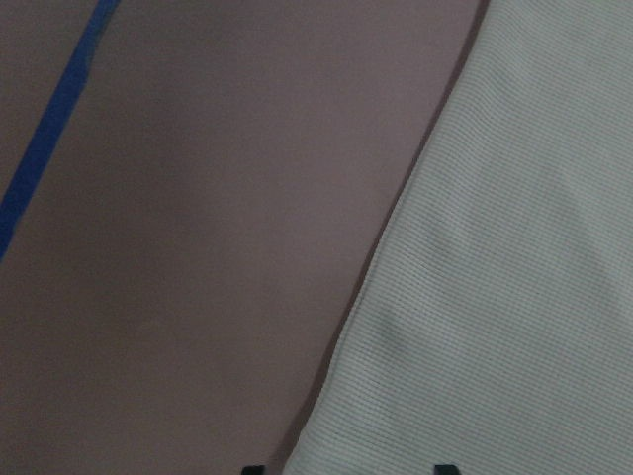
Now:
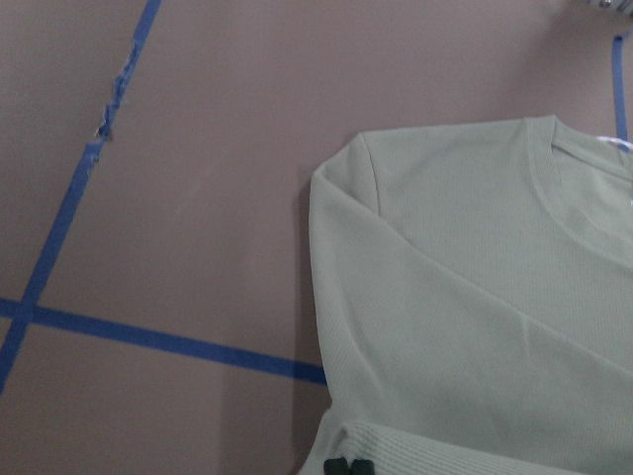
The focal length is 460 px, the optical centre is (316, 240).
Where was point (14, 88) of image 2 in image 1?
out of view
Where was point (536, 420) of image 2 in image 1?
out of view
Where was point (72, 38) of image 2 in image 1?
out of view
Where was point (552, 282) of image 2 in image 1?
out of view
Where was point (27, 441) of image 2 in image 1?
out of view
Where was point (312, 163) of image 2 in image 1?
out of view
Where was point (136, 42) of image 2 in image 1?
out of view
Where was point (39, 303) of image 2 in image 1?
out of view
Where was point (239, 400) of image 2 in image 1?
out of view
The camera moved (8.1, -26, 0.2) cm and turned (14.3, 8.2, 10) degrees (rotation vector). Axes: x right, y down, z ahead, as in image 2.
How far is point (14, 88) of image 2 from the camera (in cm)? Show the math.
Match in image 1: out of view, so can't triangulate
Estimated depth: about 31.3 cm
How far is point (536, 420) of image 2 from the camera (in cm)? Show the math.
Match in image 1: out of view, so can't triangulate
Estimated depth: about 28.6 cm
